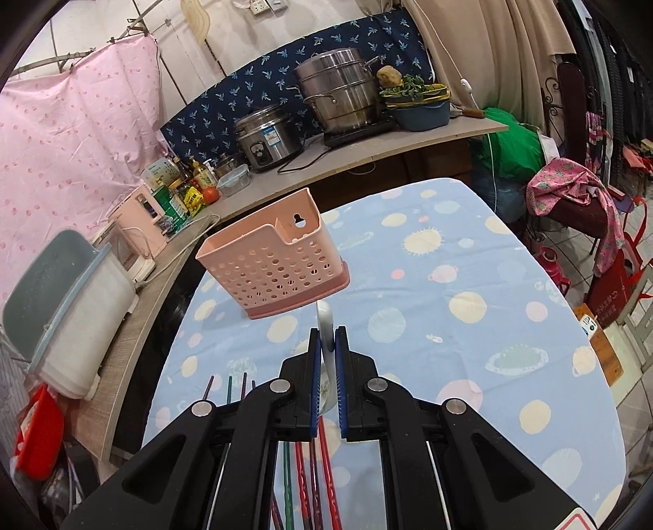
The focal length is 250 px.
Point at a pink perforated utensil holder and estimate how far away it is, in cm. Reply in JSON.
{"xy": [271, 269], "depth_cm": 34.8}
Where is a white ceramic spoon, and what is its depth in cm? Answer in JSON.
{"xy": [325, 326], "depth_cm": 10.7}
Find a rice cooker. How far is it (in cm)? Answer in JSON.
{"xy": [265, 137], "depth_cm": 89.2}
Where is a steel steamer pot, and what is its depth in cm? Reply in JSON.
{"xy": [338, 96], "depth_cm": 72.5}
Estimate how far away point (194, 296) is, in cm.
57.9
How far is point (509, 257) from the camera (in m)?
0.29
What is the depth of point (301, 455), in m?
0.22
